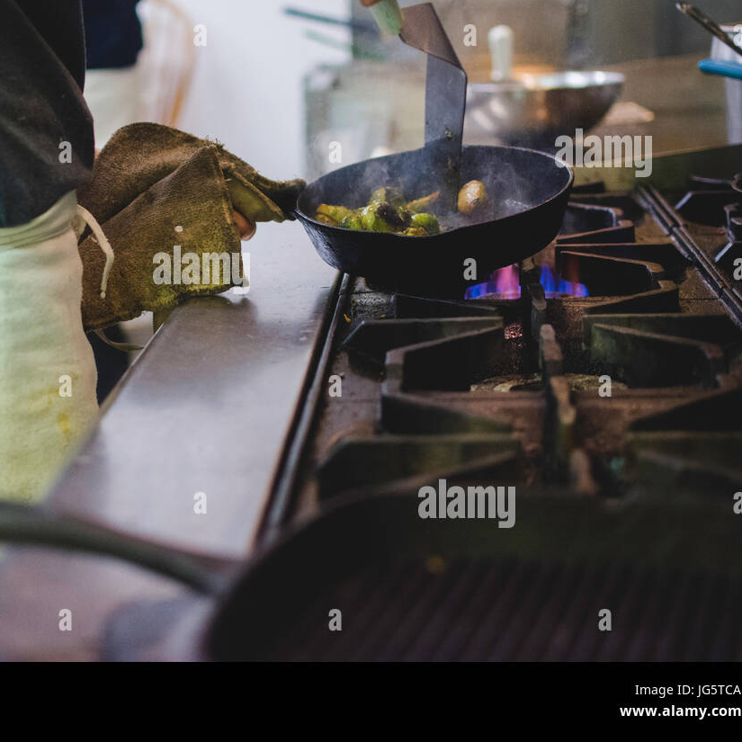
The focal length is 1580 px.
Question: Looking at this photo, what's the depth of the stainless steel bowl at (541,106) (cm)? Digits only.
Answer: 199.4

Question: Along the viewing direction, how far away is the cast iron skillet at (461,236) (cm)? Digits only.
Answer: 137.6

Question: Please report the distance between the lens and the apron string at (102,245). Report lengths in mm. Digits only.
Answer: 1545

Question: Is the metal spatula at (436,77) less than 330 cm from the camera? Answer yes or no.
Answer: Yes

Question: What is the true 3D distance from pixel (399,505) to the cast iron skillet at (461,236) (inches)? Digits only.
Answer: 15.5

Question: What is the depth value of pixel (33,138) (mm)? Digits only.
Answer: 1442

